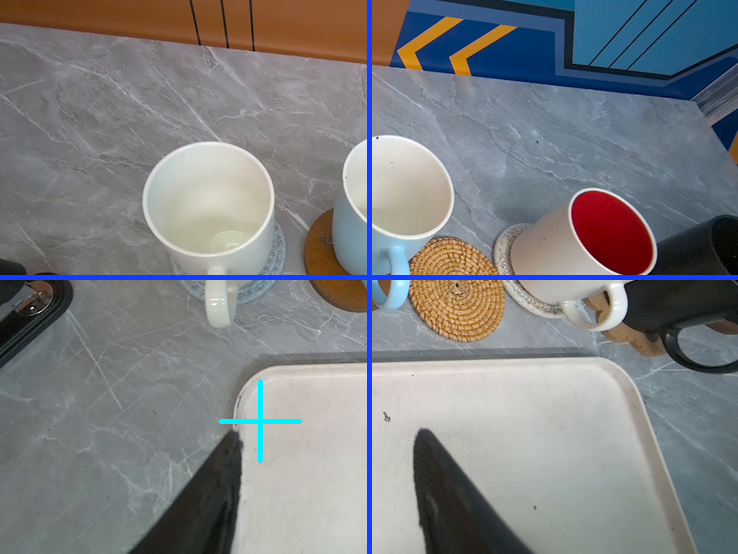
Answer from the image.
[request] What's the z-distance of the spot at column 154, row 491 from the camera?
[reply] Around 214mm.
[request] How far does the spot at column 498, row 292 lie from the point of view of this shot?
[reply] Around 355mm.
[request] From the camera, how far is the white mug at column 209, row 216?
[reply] Around 253mm.
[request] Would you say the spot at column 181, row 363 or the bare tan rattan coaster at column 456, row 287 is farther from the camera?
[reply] The bare tan rattan coaster at column 456, row 287.
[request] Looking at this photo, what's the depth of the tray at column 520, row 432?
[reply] Around 306mm.
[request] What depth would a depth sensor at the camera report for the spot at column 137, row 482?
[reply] Around 212mm.
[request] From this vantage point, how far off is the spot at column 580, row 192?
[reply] Around 315mm.
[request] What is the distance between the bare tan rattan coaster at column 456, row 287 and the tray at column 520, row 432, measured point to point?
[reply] Around 135mm.
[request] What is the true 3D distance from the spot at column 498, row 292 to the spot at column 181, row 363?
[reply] Around 320mm.
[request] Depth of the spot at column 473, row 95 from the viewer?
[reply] Around 470mm.
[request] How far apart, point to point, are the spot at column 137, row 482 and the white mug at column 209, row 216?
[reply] Around 199mm.
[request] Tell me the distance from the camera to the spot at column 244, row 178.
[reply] Around 225mm.
